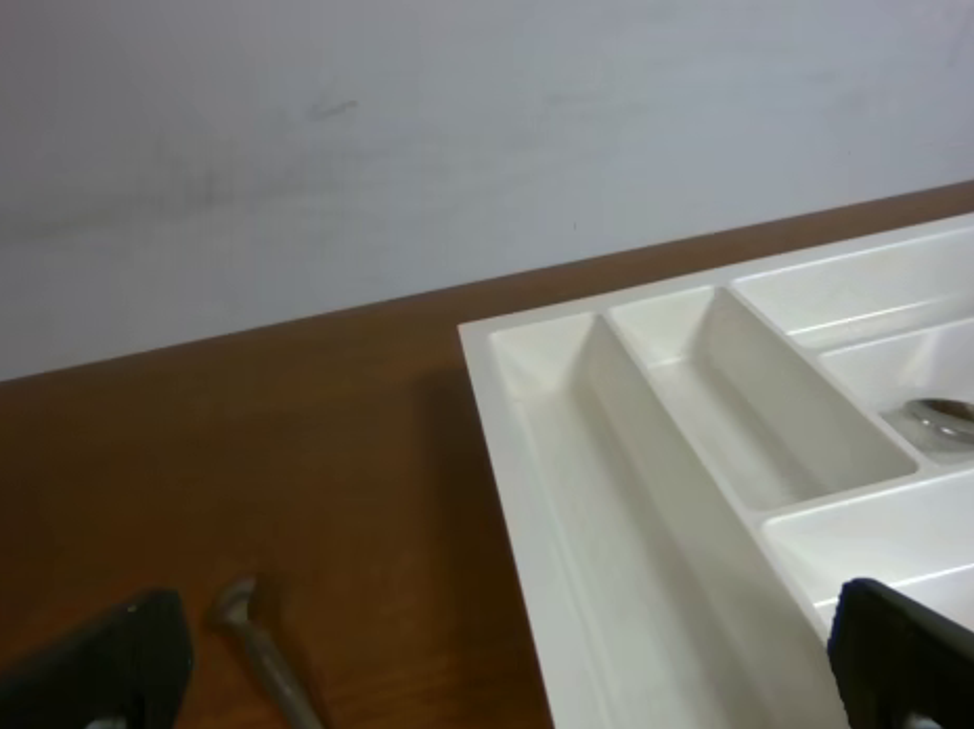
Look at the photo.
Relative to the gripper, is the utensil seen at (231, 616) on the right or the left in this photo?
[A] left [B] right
[A] left
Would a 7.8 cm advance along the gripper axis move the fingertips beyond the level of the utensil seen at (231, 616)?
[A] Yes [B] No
[B] No
